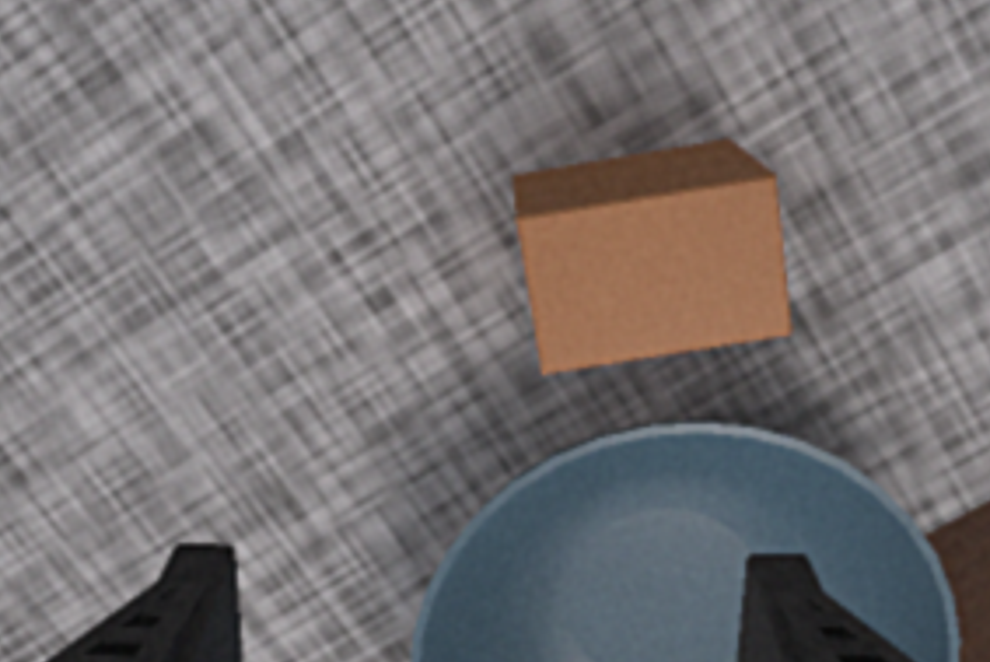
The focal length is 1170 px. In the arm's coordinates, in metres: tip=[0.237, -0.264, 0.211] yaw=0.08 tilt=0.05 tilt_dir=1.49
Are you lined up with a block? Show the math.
Block: pixel (652, 253)
Spot straight below the gripper: (490, 196)
Error right in the image ≈ 0.044 m
Error up in the image ≈ -0.003 m
Image right, in the arm's axes = (cos(yaw), sin(yaw)) = (cos(0.08), sin(0.08)) = (0.997, 0.080)
Image up, in the arm's axes = (-sin(yaw), cos(yaw)) = (-0.080, 0.997)
Move = error right × image right + error up × image up = 0.044 × (0.997, 0.080) + (-0.003) × (-0.080, 0.997) = (0.044, 0.001) m
Goal = tip + move = (0.237, -0.264) + (0.044, 0.001) = (0.281, -0.263) m
Length of the move = √(0.044² + 0.001²) = 0.044 m
Lined up (within 0.02 m)? 0.044 ≥ 0.02, so no
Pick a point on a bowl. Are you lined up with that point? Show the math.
Bowl: pixel (648, 607)
Spot straight below the gripper: (490, 196)
Error right in the image ≈ 0.058 m
Error up in the image ≈ -0.148 m
Image right, in the arm's axes = (cos(yaw), sin(yaw)) = (cos(0.08), sin(0.08)) = (0.997, 0.080)
Image up, in the arm's axes = (-sin(yaw), cos(yaw)) = (-0.080, 0.997)
Move = error right × image right + error up × image up = 0.058 × (0.997, 0.080) + (-0.148) × (-0.080, 0.997) = (0.070, -0.143) m
Goal = tip + move = (0.237, -0.264) + (0.070, -0.143) = (0.307, -0.407) m
Length of the move = √(0.070² + (-0.143)²) = 0.159 m
Lined up (within 0.02 m)? 0.159 ≥ 0.02, so no
